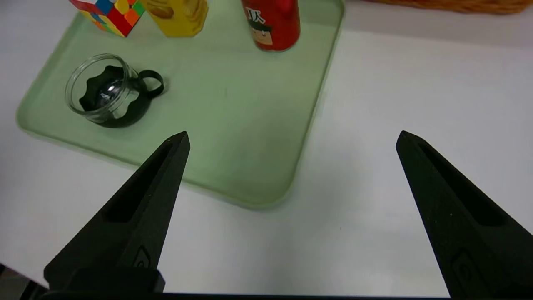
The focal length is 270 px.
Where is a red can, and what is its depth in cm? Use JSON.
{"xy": [272, 15], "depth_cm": 26.1}
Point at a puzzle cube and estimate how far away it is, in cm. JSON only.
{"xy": [115, 15], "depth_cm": 34.6}
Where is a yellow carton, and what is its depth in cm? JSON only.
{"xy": [178, 15], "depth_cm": 31.3}
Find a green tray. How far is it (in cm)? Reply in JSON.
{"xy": [239, 98], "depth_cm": 30.6}
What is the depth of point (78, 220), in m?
0.294
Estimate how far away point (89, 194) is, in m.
0.303
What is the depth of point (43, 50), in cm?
39.9
